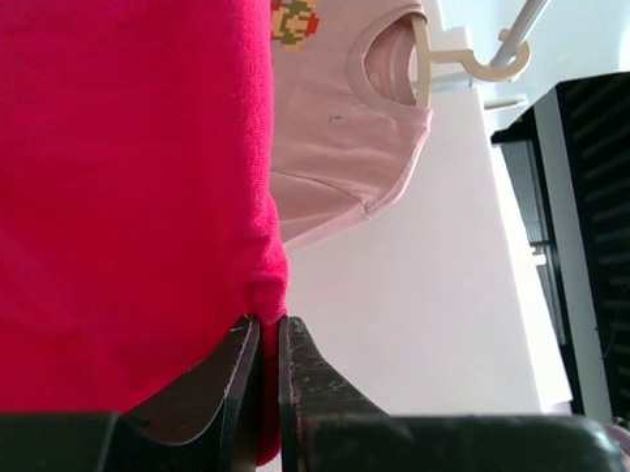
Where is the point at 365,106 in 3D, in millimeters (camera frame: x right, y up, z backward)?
(59, 151, -613)

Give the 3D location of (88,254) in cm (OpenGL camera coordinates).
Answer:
(-7.4, -0.6, -16.3)

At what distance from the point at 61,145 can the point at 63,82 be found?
2.1cm

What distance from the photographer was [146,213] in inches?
6.35

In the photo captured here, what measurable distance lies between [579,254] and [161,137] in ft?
13.084

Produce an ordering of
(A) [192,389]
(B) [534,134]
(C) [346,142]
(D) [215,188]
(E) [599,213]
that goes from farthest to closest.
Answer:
(B) [534,134], (E) [599,213], (C) [346,142], (D) [215,188], (A) [192,389]

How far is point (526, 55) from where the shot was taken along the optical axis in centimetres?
61.6

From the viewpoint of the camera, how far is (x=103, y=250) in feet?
0.533

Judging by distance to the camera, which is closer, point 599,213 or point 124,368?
point 124,368

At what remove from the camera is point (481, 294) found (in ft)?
2.595

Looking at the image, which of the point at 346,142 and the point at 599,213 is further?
the point at 599,213

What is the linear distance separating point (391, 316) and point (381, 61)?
373mm

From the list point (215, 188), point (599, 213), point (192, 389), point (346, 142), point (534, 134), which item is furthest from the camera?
point (534, 134)

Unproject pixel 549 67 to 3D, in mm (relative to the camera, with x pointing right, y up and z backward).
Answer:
(621, 446, -1407)

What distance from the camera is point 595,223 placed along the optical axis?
11.657 ft

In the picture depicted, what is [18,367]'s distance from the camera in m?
0.158

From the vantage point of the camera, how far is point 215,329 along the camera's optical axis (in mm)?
153

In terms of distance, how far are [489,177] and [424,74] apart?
250 millimetres

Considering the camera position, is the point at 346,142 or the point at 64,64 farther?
the point at 346,142

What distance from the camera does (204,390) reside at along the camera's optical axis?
86 millimetres

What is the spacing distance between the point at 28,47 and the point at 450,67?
1.903 ft

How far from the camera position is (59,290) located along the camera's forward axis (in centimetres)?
16.1
